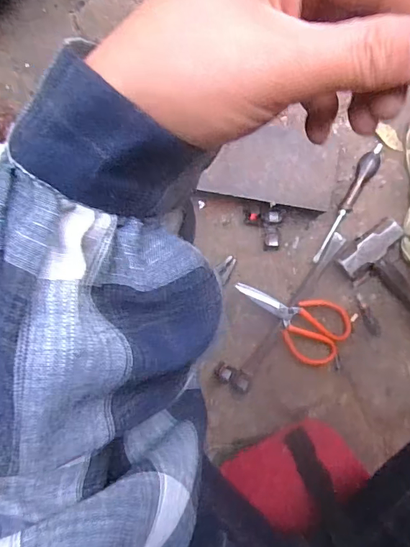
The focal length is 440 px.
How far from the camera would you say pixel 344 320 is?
72.4 centimetres

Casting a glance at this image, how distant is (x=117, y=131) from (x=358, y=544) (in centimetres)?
43.6

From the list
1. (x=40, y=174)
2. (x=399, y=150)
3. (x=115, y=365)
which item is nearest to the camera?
(x=40, y=174)

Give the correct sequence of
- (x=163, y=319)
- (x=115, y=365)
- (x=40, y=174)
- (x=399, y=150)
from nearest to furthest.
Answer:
(x=40, y=174), (x=115, y=365), (x=163, y=319), (x=399, y=150)

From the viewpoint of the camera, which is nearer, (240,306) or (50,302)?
(50,302)

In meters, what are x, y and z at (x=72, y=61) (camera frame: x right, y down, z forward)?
(-0.041, -0.065, 0.135)

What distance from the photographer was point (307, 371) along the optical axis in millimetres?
742

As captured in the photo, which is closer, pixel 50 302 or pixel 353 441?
pixel 50 302

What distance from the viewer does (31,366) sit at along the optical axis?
14.6 cm

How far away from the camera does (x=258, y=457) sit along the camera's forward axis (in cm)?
62.6

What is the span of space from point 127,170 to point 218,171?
533 mm

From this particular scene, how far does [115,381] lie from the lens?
17.3 centimetres

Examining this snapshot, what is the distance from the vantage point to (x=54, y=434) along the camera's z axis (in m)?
0.16

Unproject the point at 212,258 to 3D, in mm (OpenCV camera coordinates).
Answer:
(13, -24, 734)

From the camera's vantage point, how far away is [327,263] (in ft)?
2.35

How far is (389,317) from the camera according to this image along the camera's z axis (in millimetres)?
723

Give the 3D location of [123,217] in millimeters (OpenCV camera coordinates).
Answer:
(-32, -22, 172)

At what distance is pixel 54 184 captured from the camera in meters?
0.15

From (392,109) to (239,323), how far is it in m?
0.61

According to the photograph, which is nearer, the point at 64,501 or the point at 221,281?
the point at 64,501

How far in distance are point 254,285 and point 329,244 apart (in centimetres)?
14.0

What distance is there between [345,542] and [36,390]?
39.6cm

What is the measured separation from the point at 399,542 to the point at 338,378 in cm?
35.9
